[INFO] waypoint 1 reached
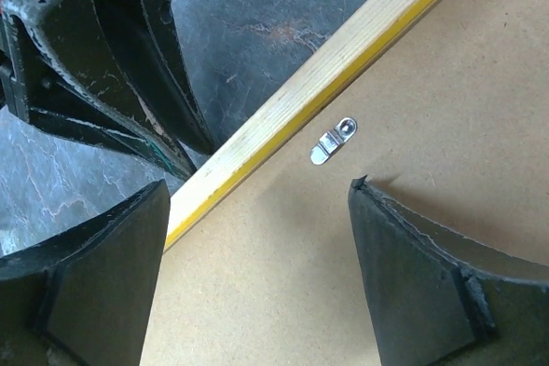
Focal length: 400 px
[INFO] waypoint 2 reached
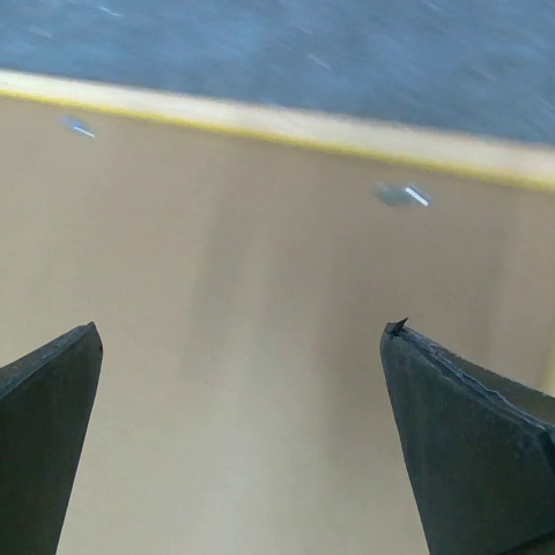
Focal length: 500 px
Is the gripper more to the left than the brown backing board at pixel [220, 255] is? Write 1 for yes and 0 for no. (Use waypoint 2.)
0
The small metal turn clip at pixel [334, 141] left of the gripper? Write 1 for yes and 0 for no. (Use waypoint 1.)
0
